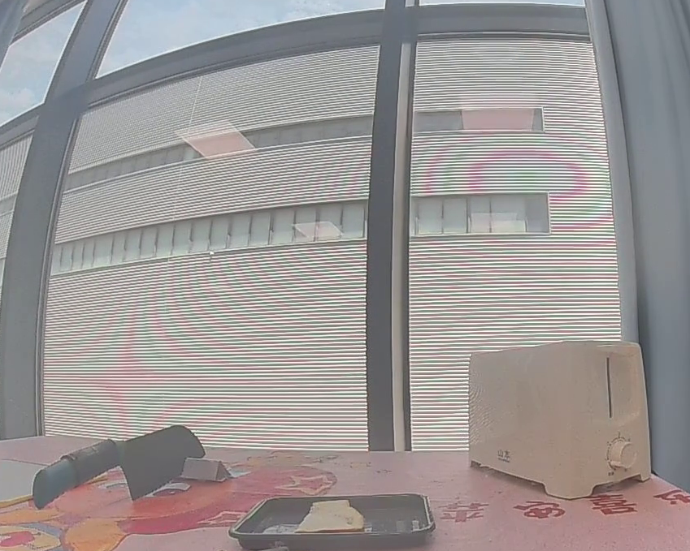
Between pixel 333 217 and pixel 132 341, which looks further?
pixel 132 341

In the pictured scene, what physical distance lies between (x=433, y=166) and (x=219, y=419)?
932 millimetres

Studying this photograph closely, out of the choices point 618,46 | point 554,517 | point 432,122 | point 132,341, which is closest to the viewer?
point 554,517

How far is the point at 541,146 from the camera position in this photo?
106.8 centimetres

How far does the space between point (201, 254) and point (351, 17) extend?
2.894ft

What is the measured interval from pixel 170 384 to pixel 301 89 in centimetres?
99.0

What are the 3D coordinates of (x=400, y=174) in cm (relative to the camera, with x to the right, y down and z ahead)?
(13.8, -27.2, 114.0)

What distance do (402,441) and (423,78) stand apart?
1.039 metres

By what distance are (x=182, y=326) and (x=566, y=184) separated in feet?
3.870

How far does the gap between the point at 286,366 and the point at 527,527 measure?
37.16 inches

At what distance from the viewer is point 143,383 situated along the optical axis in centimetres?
134.4

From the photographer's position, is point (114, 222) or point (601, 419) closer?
point (601, 419)

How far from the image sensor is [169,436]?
0.520 meters

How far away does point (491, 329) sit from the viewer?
3.283 ft

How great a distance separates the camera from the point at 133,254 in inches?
57.77

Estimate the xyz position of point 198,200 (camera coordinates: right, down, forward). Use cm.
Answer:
(-47.2, -24.1, 141.1)

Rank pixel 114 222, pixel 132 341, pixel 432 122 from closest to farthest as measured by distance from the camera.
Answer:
pixel 432 122
pixel 132 341
pixel 114 222

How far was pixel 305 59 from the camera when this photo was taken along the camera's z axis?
55.68 inches

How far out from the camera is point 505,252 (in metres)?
1.032

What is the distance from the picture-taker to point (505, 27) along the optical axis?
1182 millimetres

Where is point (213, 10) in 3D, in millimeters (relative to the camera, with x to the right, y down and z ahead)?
(-585, -1063, 1665)

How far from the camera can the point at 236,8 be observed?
5.305ft

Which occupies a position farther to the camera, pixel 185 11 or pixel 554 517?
pixel 185 11
